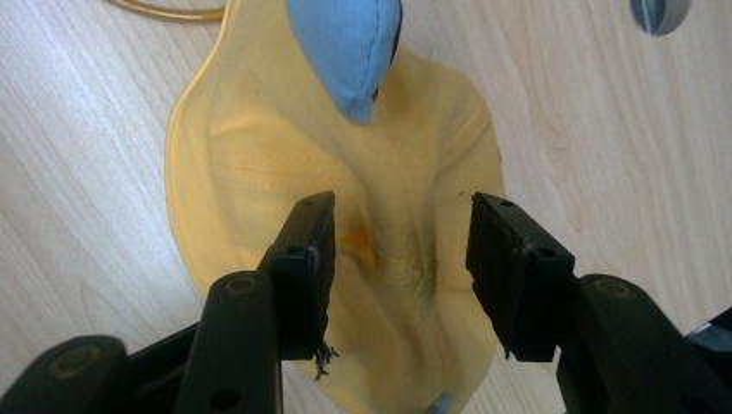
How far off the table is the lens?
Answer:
21.5 centimetres
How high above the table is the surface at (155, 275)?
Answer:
0.0 centimetres
